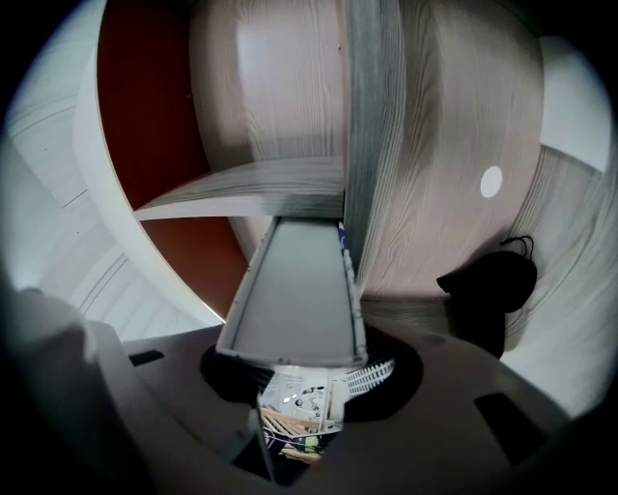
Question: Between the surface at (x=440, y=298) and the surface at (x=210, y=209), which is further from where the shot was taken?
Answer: The surface at (x=440, y=298)

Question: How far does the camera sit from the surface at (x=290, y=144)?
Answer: Approximately 6.0 inches

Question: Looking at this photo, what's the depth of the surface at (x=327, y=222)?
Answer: Approximately 3.3 inches

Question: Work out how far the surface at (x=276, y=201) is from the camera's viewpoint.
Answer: Approximately 2.5 inches

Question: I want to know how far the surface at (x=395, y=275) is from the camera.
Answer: Approximately 10.1 inches

